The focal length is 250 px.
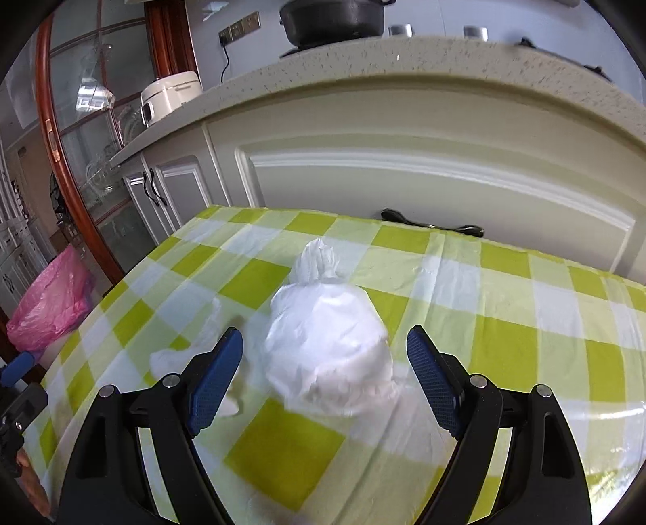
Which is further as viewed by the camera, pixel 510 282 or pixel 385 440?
pixel 510 282

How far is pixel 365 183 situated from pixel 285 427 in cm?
26.8

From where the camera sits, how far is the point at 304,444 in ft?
0.384

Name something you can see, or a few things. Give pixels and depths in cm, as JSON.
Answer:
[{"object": "smaller crumpled white tissue", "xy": [178, 360], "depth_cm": 12.2}, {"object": "white plastic bag", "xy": [329, 355], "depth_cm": 9.5}]

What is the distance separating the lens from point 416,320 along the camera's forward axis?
0.561ft

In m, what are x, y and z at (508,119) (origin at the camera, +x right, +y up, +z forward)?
(0.169, 0.135, 0.152)

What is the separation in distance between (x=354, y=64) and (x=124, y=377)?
0.363 m

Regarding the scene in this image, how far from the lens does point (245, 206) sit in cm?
43.7

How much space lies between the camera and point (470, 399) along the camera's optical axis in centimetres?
6.4

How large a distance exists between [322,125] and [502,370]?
0.300m

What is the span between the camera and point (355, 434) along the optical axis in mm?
118

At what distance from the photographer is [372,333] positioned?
0.107 m

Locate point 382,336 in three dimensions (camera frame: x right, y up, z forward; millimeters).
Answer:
(27, -32, 111)

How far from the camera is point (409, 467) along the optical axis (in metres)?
0.096

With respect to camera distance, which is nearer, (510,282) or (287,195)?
(510,282)

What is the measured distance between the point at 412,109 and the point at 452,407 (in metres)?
0.247

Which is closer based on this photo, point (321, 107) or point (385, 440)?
point (385, 440)

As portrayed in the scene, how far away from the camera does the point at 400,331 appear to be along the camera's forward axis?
0.167 meters
